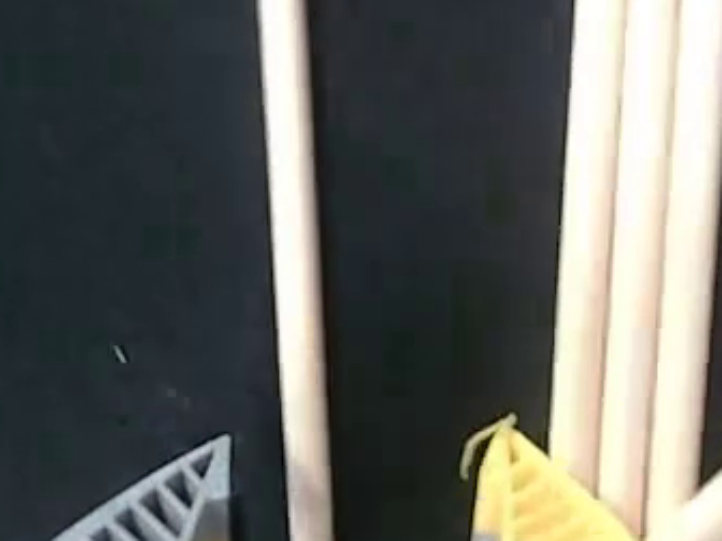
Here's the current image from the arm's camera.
From the viewpoint of this photo, the single stick near [286, 245] is 13.2 centimetres away.
Measured from the camera, the spot at pixel [542, 512] is 11.0 centimetres away.
The straight-line distance between the single stick near [286, 245] and the spot at pixel [110, 335] is 3.1 centimetres.
